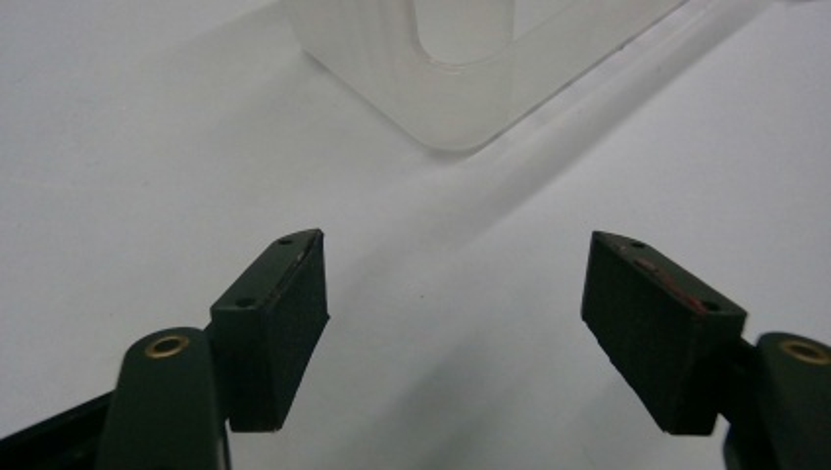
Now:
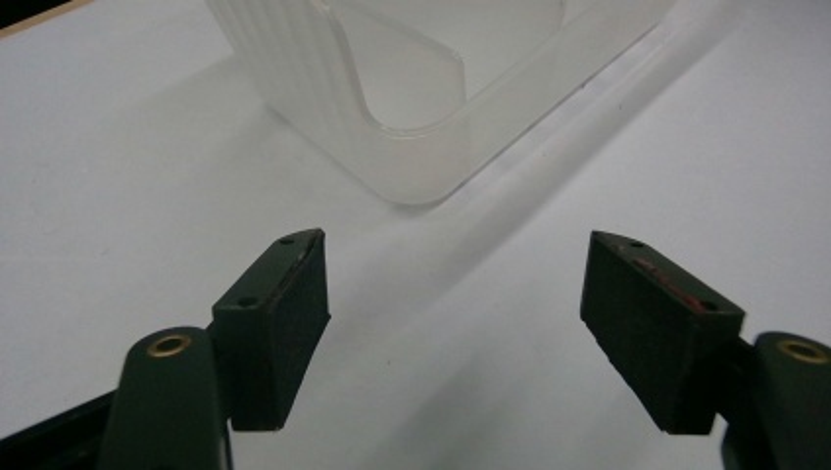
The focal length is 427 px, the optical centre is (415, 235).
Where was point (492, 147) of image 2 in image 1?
[530, 99]
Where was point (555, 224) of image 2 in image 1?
[589, 177]
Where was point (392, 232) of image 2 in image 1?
[426, 177]
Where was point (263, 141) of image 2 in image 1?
[299, 87]
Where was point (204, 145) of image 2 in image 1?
[241, 88]
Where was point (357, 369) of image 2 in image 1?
[389, 302]
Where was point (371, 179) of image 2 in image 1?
[409, 122]
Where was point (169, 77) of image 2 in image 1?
[206, 21]
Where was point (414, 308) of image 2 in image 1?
[446, 249]
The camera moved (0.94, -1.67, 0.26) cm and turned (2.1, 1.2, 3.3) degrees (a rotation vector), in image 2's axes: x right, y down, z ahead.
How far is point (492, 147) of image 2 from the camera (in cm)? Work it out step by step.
In image 1: (530, 99)
Lens distortion: small
Corrected for the turn = (530, 99) rotated by (-2.1, -1.2, -3.3) degrees = (512, 111)
Shift in y = 111 - 147 = -36 px
Pixels from centre = 111 - 235 = -124 px
Depth = (focal length × move down - pixels from centre × move ahead) / shift = (427 × (-1.67) - (-124) × 0.26) / (-36) = (-713.09 - (-32.24)) / (-36) = -680.85 / (-36) = 18.9 cm
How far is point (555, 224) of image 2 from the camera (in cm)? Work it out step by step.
In image 1: (589, 177)
Lens distortion: small
Corrected for the turn = (589, 177) rotated by (-2.1, -1.2, -3.3) degrees = (575, 184)
Shift in y = 184 - 224 = -40 px
Pixels from centre = 184 - 235 = -51 px
Depth = (focal length × move down - pixels from centre × move ahead) / shift = (427 × (-1.67) - (-51) × 0.26) / (-40) = (-713.09 - (-13.26)) / (-40) = -699.83 / (-40) = 17.5 cm
